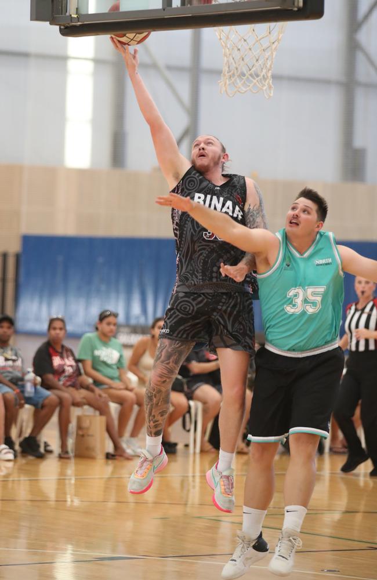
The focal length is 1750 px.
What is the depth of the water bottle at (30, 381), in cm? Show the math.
Edges: (29, 369), (29, 397)
Actual span ≈ 31.4 cm
Span in the image = 397 - 369 = 28 px
Depth = focal length * actual span / span in the image = 1750 * 31.4 / 28 = 1962.5 cm
